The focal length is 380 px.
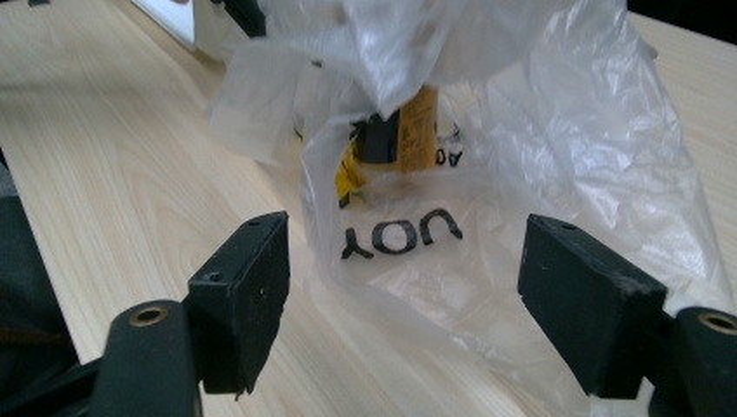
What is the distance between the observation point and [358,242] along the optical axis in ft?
0.73

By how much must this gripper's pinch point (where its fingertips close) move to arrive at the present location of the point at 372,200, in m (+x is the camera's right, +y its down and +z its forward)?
(-0.006, -0.011, 0.131)

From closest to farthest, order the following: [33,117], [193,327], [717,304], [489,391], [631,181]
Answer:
1. [193,327]
2. [489,391]
3. [717,304]
4. [631,181]
5. [33,117]

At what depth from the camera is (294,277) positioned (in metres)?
0.21

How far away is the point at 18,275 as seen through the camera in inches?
12.76

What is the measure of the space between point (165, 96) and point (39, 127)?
0.10 metres

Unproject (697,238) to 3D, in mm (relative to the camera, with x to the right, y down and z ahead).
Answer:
(193, 18, 219)

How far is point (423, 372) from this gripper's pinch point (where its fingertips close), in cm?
10.0

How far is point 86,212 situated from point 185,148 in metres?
0.08

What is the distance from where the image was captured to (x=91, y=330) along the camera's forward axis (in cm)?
19.7

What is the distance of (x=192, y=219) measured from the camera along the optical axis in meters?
0.24

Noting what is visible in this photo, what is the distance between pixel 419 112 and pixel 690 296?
17.8 centimetres

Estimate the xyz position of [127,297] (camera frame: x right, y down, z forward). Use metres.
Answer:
(-0.133, 0.050, 0.209)

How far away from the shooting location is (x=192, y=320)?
0.07 meters

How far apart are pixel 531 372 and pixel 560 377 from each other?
12mm

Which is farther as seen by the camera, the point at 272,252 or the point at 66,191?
the point at 66,191

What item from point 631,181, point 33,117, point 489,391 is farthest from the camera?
point 33,117

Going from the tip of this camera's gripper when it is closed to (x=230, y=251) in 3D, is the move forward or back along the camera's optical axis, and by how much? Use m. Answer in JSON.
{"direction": "back", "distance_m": 0.035}

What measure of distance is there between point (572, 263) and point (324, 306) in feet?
0.48

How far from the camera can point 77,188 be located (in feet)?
0.86

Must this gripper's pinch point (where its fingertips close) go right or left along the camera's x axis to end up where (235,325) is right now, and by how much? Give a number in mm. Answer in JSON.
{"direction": "left", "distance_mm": 32}

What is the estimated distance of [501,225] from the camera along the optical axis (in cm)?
23.1

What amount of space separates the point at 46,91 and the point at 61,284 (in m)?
0.23

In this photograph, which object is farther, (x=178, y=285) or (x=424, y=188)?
(x=424, y=188)

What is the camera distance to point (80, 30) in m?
0.41

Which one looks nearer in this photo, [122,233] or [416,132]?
[416,132]

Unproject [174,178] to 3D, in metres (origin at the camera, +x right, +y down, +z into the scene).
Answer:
(-0.137, -0.021, 0.267)
